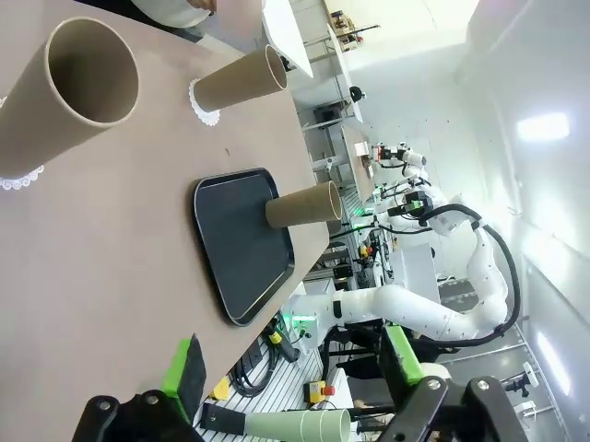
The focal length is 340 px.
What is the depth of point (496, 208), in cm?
429.4
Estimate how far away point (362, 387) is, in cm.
332.4
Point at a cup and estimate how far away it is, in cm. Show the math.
Pixel: (314, 204)
Endpoints: (300, 191), (305, 223)
Span in the image = √((305 − 300)² + (223 − 191)²) = 32 px
Real span ≈ 7.0 cm
Distance = focal length × real span / span in the image = 340 × 7.0 / 32 = 74.4 cm
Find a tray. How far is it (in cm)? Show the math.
Pixel: (251, 257)
Endpoints: (226, 175), (263, 306)
Span in the image = √((263 − 226)² + (306 − 175)²) = 136 px
Real span ≈ 26.0 cm
Distance = focal length × real span / span in the image = 340 × 26.0 / 136 = 65.0 cm
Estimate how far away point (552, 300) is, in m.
2.989
